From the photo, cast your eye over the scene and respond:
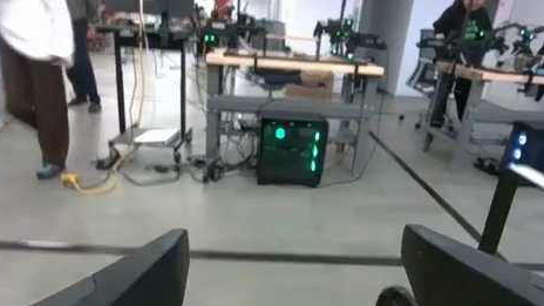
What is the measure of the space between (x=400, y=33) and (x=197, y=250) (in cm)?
467.8

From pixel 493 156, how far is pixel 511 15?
7.141 feet

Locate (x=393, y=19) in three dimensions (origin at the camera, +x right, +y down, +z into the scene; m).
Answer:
(1.707, -1.881, 5.534)

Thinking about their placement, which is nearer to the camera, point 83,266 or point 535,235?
point 83,266

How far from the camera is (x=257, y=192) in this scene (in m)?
2.489

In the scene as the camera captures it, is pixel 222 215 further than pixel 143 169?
No

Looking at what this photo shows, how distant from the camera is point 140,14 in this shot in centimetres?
253.2

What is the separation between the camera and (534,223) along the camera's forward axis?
2401 millimetres

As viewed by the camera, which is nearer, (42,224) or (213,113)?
(42,224)

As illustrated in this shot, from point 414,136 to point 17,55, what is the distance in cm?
356.7

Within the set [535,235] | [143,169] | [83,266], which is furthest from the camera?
[143,169]

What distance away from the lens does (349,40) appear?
114.93 inches

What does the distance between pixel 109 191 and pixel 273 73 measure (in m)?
1.482

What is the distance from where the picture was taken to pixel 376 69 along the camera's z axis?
2.626 meters

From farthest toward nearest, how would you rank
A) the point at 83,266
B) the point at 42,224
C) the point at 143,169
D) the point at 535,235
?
1. the point at 143,169
2. the point at 535,235
3. the point at 42,224
4. the point at 83,266

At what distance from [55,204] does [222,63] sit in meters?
1.325

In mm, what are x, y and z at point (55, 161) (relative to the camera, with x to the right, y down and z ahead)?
(-1392, 53, 2382)

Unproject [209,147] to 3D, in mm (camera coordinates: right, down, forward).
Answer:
(-450, -39, 2703)

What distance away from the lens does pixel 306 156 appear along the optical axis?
8.548 feet

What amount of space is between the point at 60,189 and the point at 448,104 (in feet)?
10.409

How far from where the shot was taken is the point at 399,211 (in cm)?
240.6

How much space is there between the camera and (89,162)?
2.697 metres

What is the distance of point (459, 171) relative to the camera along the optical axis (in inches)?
126.51
